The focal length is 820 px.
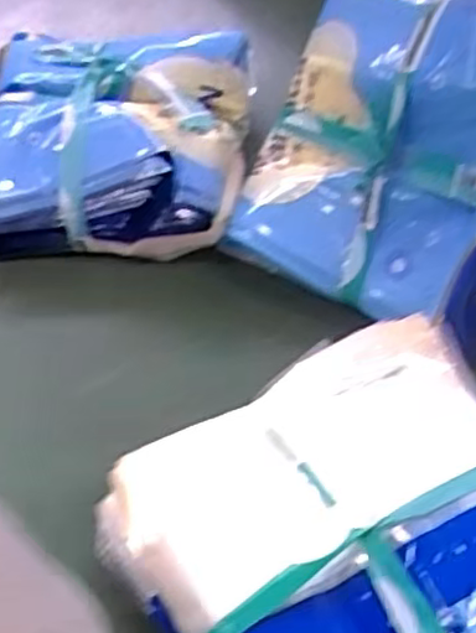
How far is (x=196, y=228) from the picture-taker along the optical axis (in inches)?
24.40

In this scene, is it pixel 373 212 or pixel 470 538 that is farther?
pixel 373 212

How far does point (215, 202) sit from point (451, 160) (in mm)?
167

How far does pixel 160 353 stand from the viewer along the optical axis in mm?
617

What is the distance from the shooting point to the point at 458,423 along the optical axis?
530 millimetres

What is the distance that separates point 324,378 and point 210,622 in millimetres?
167

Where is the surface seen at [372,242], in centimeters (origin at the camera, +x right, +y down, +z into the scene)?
(9.4, -5.2, 58.7)

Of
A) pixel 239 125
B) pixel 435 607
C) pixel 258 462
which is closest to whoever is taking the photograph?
pixel 435 607

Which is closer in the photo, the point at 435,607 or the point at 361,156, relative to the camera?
the point at 435,607

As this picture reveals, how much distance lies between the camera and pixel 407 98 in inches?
21.97

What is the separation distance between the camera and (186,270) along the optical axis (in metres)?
0.66

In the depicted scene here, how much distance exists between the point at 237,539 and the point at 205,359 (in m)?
0.15

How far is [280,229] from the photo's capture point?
24.55 inches

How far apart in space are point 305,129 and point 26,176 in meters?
0.22

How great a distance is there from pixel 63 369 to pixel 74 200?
0.13 m

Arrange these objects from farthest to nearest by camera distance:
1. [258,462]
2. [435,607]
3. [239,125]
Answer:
[239,125]
[258,462]
[435,607]

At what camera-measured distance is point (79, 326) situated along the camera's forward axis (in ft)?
2.10

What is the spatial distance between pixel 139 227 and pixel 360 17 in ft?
0.72

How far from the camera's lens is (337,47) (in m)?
0.62

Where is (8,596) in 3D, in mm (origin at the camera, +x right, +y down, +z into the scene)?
(-65, 79, 226)

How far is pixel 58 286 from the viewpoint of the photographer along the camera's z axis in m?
0.66

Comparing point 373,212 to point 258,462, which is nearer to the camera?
point 258,462

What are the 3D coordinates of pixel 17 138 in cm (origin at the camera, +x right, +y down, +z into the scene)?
(-17.3, -14.0, 65.0)
